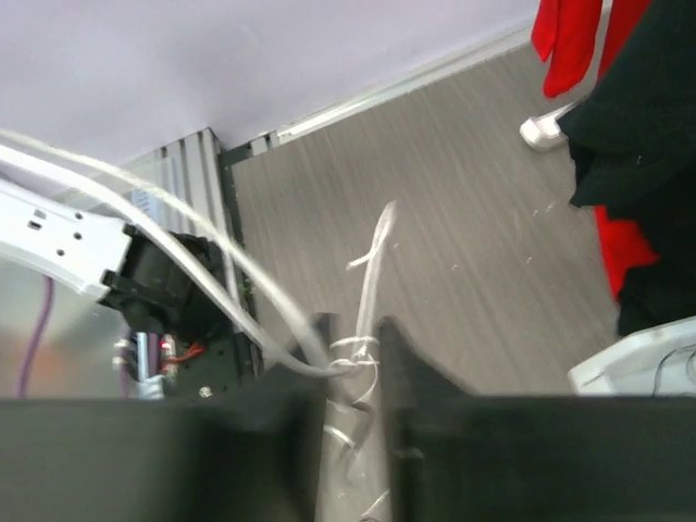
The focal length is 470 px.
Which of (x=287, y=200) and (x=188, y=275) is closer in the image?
(x=188, y=275)

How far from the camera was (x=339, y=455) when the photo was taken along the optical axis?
416 millimetres

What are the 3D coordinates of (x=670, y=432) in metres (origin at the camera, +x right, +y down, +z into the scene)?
(0.023, 0.012, 0.032)

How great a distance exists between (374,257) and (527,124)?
222 mm

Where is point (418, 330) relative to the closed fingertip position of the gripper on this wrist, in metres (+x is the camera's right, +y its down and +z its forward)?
(0.067, 0.048, 0.309)

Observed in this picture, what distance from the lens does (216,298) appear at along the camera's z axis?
496mm

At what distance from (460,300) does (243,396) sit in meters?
0.400

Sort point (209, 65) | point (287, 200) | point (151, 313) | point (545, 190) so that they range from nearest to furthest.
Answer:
point (151, 313) < point (545, 190) < point (287, 200) < point (209, 65)

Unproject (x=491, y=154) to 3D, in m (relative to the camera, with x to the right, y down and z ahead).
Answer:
(0.164, -0.121, 0.535)

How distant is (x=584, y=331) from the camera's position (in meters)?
0.412

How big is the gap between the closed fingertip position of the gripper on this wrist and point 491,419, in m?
0.116

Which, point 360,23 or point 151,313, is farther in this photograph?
point 360,23

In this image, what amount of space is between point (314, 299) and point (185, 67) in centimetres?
36.2

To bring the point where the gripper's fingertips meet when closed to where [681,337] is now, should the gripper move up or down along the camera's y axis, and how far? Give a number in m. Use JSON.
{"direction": "down", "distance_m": 0.034}

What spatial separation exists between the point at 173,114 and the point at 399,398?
0.689 metres

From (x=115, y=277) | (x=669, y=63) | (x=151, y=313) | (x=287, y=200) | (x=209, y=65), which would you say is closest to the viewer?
(x=669, y=63)

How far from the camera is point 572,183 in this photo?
0.486m

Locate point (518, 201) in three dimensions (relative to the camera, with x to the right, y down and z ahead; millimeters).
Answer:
(181, -63, 495)

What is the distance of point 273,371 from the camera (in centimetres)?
9.6

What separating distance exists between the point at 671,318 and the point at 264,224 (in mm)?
431

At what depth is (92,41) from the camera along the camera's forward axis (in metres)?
0.568

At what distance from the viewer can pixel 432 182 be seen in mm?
540

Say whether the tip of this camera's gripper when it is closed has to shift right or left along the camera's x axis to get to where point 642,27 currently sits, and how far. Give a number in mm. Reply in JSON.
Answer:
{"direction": "right", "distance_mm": 115}

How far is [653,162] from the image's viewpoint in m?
0.199

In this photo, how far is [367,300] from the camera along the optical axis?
1.556 ft

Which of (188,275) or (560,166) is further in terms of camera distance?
(560,166)

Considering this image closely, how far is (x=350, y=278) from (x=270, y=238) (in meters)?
0.122
